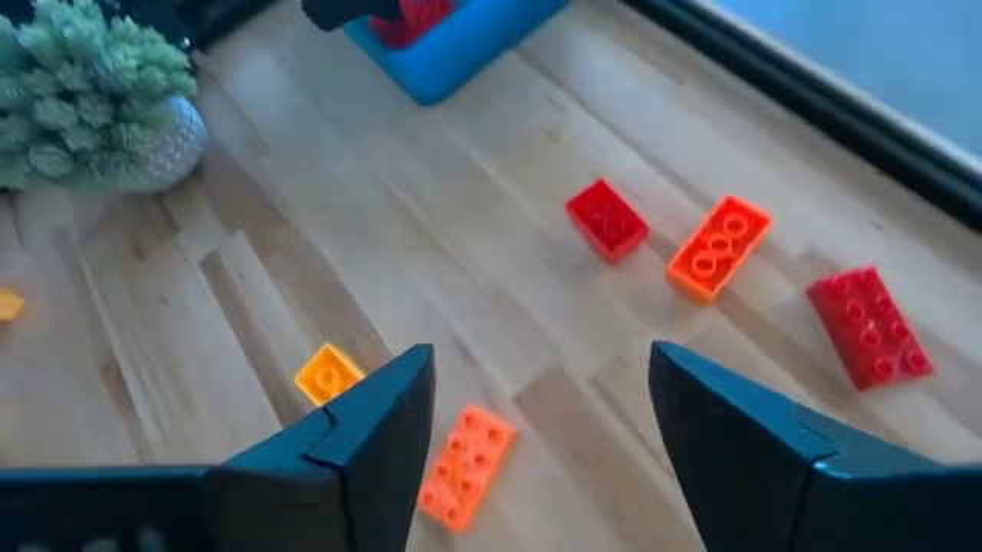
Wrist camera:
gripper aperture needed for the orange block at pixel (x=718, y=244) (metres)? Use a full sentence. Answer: Edge to edge, the orange block at pixel (x=718, y=244) spans 0.032 metres.
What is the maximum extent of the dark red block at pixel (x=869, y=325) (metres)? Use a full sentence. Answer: End to end, the dark red block at pixel (x=869, y=325) spans about 0.063 metres.
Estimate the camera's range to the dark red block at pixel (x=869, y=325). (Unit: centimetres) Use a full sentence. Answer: The range from the camera to the dark red block at pixel (x=869, y=325) is 27.0 centimetres.
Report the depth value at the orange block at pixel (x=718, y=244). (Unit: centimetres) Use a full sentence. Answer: The distance from the camera to the orange block at pixel (x=718, y=244) is 30.3 centimetres.
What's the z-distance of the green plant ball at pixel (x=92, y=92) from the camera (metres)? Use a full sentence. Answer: Looking through the camera, the green plant ball at pixel (x=92, y=92) is about 0.335 metres away.
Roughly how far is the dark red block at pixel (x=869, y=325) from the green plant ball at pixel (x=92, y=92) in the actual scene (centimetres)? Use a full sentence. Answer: The distance separating the dark red block at pixel (x=869, y=325) and the green plant ball at pixel (x=92, y=92) is roughly 50.5 centimetres.
